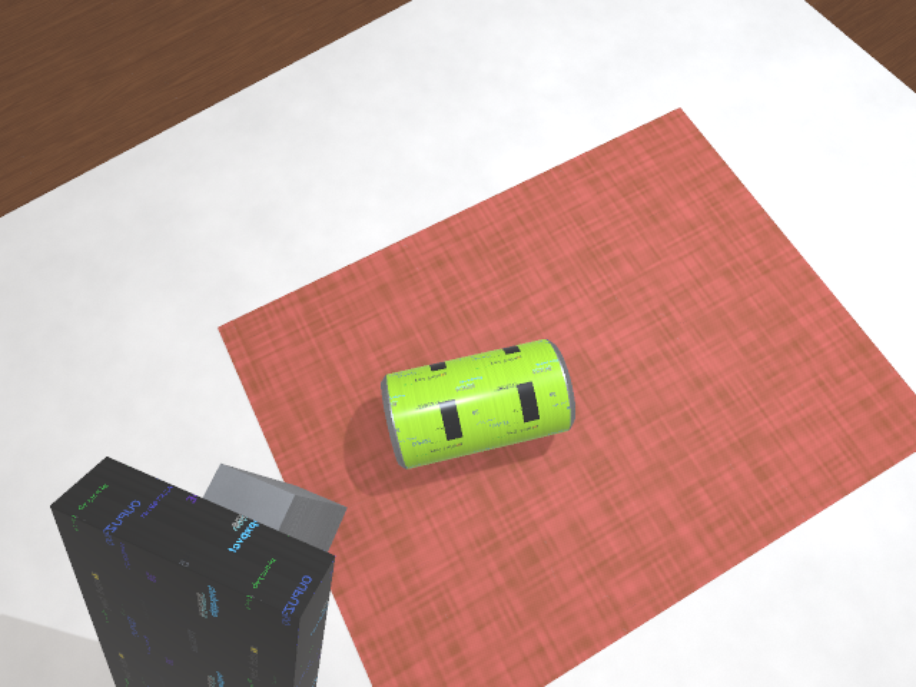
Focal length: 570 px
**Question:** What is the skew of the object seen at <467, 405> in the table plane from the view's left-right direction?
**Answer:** ~13°.

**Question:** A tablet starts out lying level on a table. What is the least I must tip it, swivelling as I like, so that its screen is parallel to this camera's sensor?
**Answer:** ~19°.

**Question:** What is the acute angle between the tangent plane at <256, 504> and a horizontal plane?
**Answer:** ~0°.

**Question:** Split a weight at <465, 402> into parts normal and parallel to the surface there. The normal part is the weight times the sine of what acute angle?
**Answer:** ~81°.

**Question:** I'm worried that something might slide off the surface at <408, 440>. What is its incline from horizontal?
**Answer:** ~36°.

